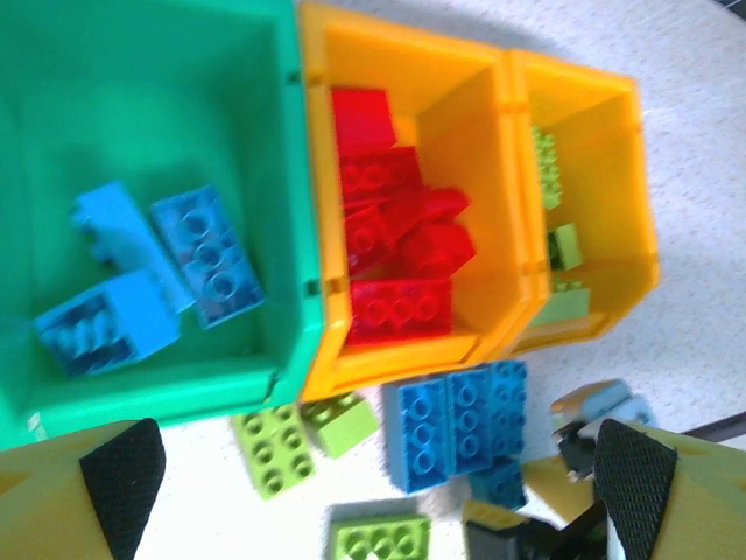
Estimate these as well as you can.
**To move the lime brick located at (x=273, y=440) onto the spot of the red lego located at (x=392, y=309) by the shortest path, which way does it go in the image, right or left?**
Right

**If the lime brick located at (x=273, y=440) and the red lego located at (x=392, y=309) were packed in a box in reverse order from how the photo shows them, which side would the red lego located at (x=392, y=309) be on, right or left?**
Left

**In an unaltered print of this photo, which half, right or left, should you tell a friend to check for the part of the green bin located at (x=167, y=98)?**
Left

